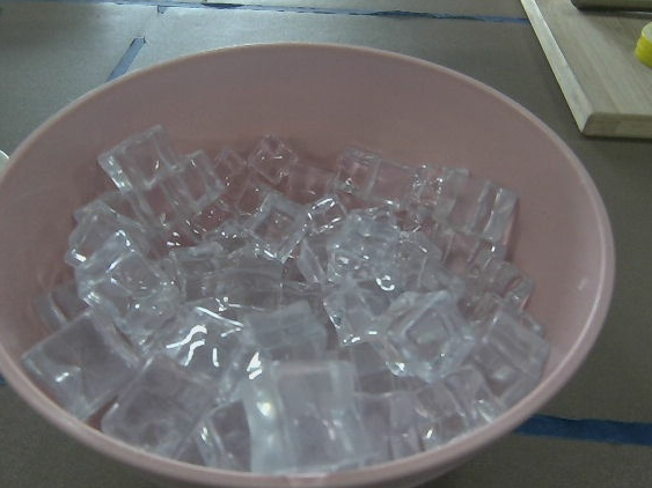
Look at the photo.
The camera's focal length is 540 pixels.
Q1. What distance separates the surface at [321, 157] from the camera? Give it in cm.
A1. 26.3 centimetres

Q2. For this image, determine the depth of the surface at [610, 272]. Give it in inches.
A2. 6.3 inches

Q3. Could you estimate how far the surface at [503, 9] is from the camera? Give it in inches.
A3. 20.2 inches

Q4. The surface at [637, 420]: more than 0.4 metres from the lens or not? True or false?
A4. false

